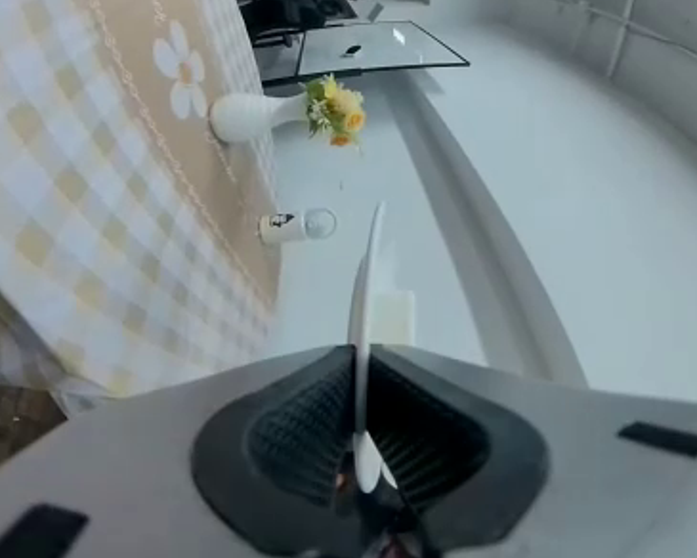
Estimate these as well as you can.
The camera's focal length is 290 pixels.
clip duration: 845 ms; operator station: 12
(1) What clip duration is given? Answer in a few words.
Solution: 845 ms
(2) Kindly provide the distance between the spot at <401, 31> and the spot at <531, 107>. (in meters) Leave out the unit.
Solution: 1.132
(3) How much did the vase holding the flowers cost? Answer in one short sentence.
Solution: I can't tell what the vase cost from the photo.
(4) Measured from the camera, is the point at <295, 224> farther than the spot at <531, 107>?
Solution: No.
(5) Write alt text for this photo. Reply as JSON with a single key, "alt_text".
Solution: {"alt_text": "A gripper holds a thin white object near a table with a checkered cloth and a vase of flowers."}
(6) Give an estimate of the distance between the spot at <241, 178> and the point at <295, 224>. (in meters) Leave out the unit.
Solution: 0.192
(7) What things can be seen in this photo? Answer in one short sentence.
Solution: There is a gripper holding a thin white object, a checkered tablecloth, a white vase of flowers, a small white container with a clear rounded top, and a dark-framed panel with a logo.
